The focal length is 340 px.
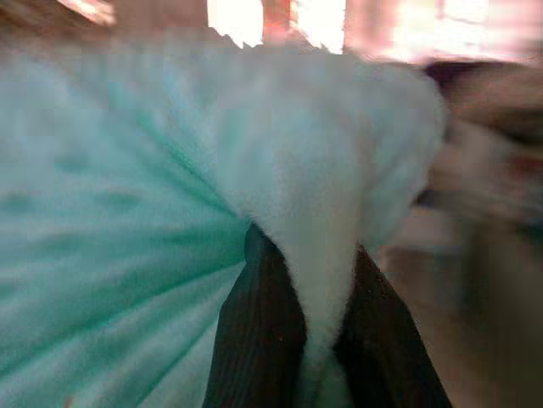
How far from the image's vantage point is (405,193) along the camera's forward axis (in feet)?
0.43

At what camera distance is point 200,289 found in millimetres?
94

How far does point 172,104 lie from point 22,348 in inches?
3.03

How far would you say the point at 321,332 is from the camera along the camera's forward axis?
63 mm

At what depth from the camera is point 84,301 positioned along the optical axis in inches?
3.42

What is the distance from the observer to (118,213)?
98 millimetres

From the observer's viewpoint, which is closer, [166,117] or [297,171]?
[297,171]

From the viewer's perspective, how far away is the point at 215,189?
9.4 cm

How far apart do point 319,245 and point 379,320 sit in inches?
0.68

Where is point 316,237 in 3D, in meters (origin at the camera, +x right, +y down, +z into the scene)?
(0.009, 0.007, 0.067)

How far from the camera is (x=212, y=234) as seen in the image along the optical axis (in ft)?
0.31

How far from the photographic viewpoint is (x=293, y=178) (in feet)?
0.24

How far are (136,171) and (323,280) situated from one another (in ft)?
0.23

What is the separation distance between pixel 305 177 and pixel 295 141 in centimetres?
1.1

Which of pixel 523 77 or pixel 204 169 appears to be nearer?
pixel 204 169

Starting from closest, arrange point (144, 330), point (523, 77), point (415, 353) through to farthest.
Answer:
point (415, 353) → point (144, 330) → point (523, 77)

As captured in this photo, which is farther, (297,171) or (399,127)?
(399,127)

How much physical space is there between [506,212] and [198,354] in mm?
1013

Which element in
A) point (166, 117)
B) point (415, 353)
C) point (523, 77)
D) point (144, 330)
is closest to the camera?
point (415, 353)

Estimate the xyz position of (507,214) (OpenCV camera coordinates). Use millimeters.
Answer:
(605, 32, 885)

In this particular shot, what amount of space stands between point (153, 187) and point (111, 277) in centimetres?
2.8

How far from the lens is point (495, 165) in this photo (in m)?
0.88

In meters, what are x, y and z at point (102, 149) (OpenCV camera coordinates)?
(-0.056, -0.017, 0.112)
